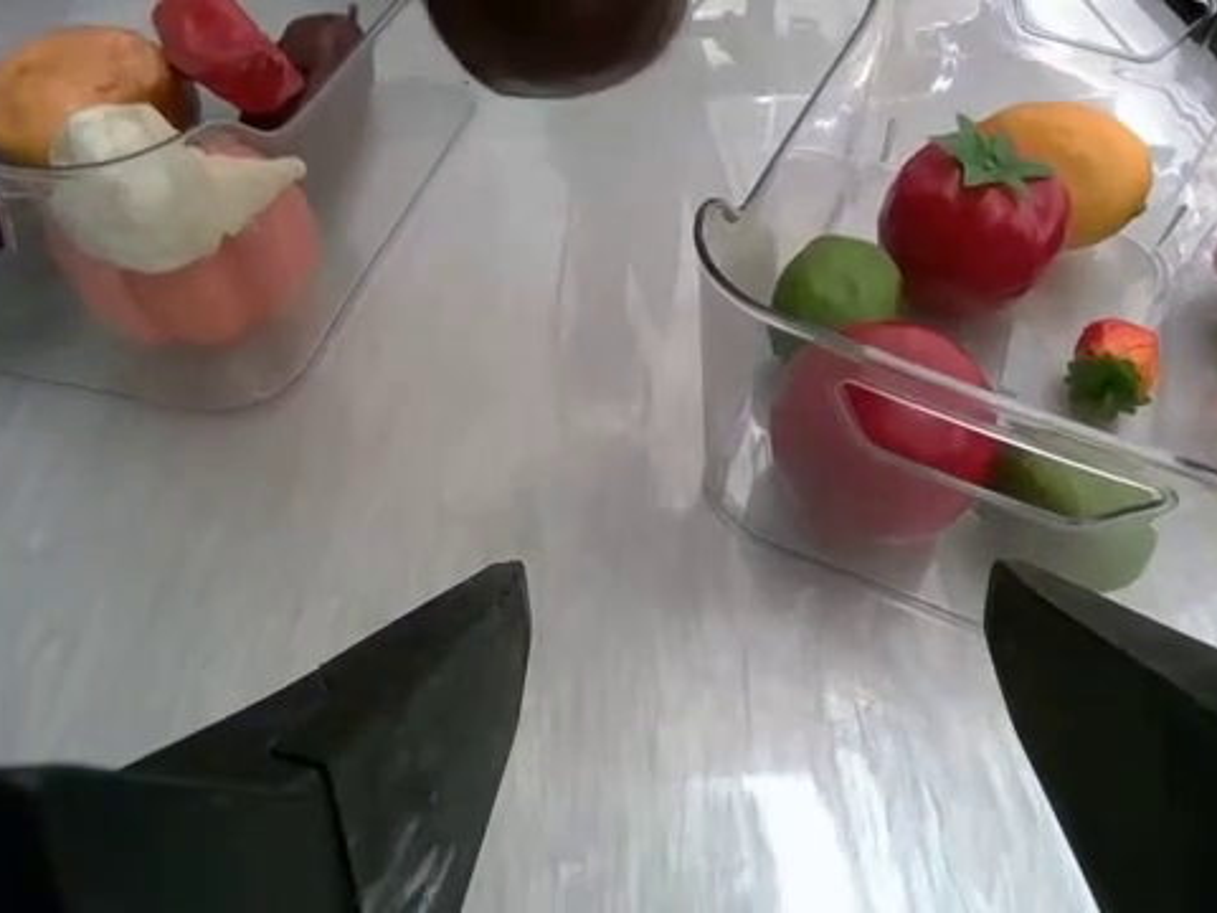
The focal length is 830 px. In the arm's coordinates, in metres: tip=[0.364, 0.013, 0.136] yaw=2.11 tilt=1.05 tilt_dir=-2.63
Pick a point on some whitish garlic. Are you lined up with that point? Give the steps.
Whitish garlic: pixel (150, 188)
Where the gripper would land, going straight down: (697, 863)
Gap right in the image ≈ -0.144 m
Gap up in the image ≈ 0.131 m
Image right, in the arm's axes = (cos(yaw), sin(yaw)) = (cos(2.11), sin(2.11)) = (-0.513, 0.858)
Image up, in the arm's axes = (-sin(yaw), cos(yaw)) = (-0.858, -0.513)
Move = gap right · image right + gap up · image up = -0.144 · (-0.513, 0.858) + 0.131 · (-0.858, -0.513) = (-0.039, -0.191) m
Target = tip + move = (0.364, 0.013) + (-0.039, -0.191) = (0.325, -0.178) m
Distance to move = √((-0.039)² + (-0.191)²) = 0.195 m
Lined up (within 0.02 m)? 0.195 ≥ 0.02, so no
